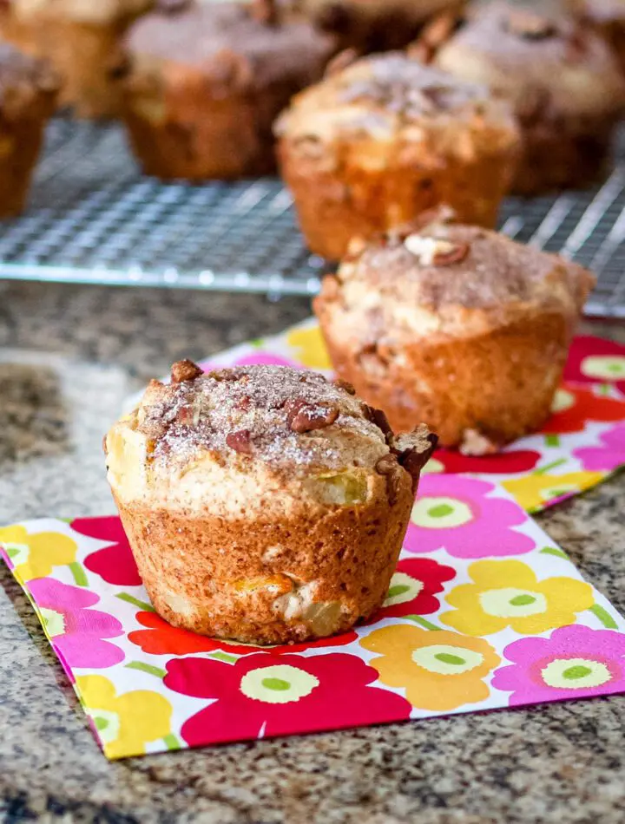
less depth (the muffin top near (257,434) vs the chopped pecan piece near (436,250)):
The muffin top
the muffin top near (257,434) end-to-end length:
3 inches
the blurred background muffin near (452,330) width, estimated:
3 inches
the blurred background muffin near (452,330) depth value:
20 inches
